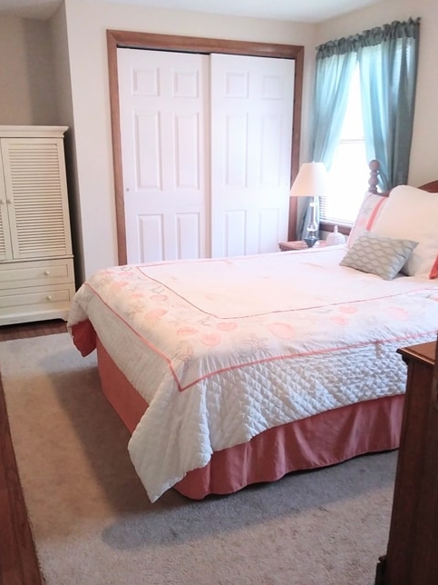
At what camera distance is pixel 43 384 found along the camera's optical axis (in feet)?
10.4

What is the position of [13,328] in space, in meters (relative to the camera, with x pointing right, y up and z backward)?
(-1.65, -0.29, -4.26)

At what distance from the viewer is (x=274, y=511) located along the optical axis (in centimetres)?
202

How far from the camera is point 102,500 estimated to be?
6.89 ft

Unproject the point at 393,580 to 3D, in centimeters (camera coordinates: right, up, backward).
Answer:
(53, -88, -159)

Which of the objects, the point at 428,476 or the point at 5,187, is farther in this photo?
the point at 5,187

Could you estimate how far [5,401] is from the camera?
9.73ft

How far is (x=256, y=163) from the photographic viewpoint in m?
4.79

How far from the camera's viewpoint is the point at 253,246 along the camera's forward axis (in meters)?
4.95

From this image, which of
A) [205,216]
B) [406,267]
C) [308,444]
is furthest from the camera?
[205,216]

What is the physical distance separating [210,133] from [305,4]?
1.19 m

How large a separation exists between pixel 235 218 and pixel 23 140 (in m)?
1.86

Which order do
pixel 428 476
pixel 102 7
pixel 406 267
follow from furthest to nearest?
pixel 102 7
pixel 406 267
pixel 428 476

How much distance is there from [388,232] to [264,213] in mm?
1787

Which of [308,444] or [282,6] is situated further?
[282,6]

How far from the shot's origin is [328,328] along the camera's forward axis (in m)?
2.20

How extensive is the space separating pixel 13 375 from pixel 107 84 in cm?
231

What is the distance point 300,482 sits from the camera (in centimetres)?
220

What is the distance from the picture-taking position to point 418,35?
3.65m

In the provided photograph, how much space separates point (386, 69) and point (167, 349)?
9.54ft

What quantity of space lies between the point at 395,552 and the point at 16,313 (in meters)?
3.50

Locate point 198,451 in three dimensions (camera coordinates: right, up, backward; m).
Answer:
(-0.07, -0.57, -1.89)

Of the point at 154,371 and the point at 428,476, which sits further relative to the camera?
the point at 154,371
